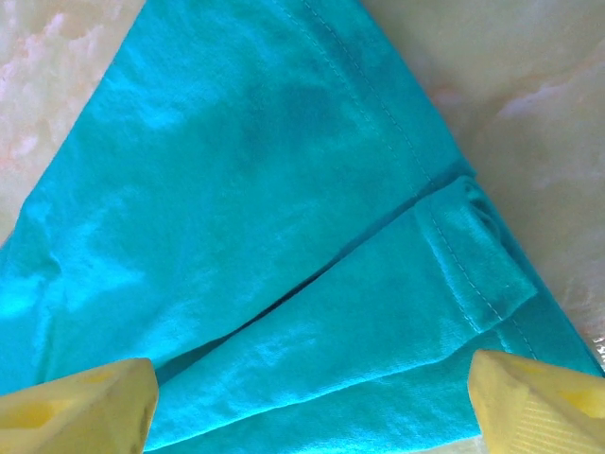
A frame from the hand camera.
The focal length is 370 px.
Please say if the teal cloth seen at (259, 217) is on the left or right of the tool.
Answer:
Left.
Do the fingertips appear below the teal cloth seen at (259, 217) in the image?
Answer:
Yes.
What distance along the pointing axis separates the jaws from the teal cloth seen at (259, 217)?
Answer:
59 millimeters.
